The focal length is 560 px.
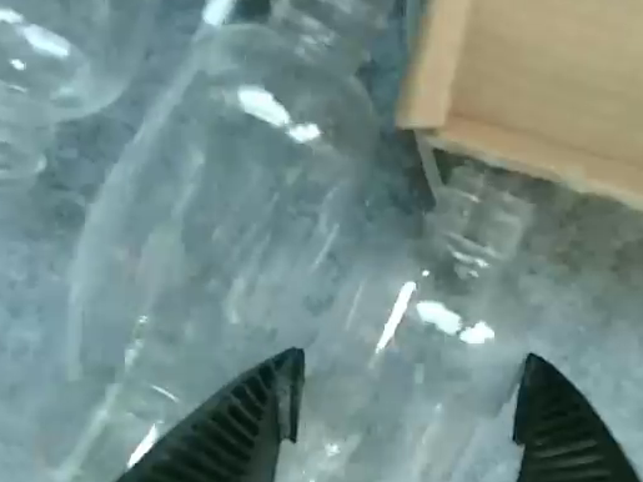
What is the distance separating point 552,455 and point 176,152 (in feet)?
0.321

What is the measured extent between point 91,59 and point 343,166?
58mm

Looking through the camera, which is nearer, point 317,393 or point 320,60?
point 320,60

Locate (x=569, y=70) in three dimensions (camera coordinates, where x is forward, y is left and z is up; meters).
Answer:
(0.113, -0.050, 0.035)

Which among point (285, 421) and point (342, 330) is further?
point (342, 330)

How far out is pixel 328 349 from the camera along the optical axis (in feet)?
0.462

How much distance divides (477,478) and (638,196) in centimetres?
9.2

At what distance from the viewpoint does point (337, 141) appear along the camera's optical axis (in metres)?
0.125

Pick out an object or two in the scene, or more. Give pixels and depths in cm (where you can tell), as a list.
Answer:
- clear bottle (382,325)
- cardboard box (596,76): 11.3 cm

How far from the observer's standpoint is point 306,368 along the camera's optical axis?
0.470 feet

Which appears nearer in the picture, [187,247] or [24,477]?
[187,247]

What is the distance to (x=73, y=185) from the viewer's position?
13.5 cm

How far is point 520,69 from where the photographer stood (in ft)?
0.374

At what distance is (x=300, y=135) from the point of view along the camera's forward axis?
0.412 ft

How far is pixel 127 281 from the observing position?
141 millimetres

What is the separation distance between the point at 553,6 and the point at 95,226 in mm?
111

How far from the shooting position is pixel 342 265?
13.4 centimetres

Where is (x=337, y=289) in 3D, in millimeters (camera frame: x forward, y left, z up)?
(136, -4, -12)
